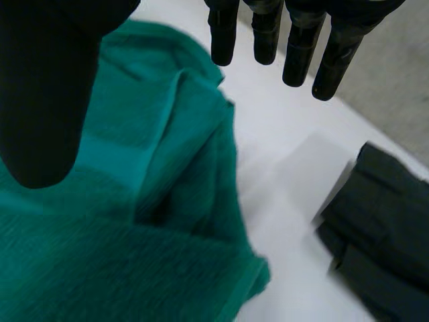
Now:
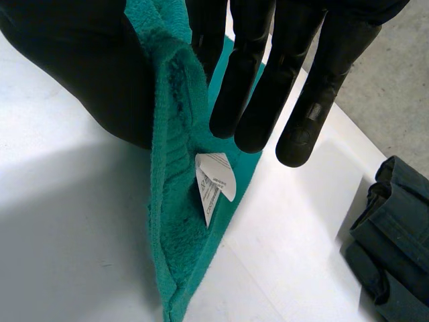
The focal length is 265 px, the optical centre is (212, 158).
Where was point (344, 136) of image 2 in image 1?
[334, 124]
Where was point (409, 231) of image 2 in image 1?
[360, 209]
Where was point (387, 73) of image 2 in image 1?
[370, 56]
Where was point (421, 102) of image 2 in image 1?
[407, 78]
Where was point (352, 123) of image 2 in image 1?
[346, 107]
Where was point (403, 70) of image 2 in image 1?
[385, 51]
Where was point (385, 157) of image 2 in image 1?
[383, 134]
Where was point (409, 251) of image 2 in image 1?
[360, 225]
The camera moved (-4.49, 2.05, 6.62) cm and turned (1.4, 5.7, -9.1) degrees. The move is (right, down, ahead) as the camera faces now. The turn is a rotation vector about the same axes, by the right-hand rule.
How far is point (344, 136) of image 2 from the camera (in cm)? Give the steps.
Same point in image 1: (334, 124)
Lens distortion: small
Without the rotation = (334, 124) rotated by (-1.4, -5.7, 9.1) degrees = (306, 149)
Disparity in x = 306 - 344 = -38 px
Pixels from centre = 306 - 212 = 94 px
Depth = (focal length * move right - pixels from centre * move ahead) / disparity = (265 * (-4.49) - 94 * 6.62) / (-38) = (-1189.85 - 622.28) / (-38) = -1812.13 / (-38) = 47.7 cm
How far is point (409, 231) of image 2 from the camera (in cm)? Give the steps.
Same point in image 1: (360, 209)
Lens distortion: small
Without the rotation = (360, 209) rotated by (-1.4, -5.7, 9.1) degrees = (318, 233)
Disparity in x = 318 - 409 = -91 px
Pixels from centre = 318 - 212 = 106 px
Depth = (focal length * move right - pixels from centre * move ahead) / disparity = (265 * (-4.49) - 106 * 6.62) / (-91) = (-1189.85 - 701.72) / (-91) = -1891.57 / (-91) = 20.8 cm
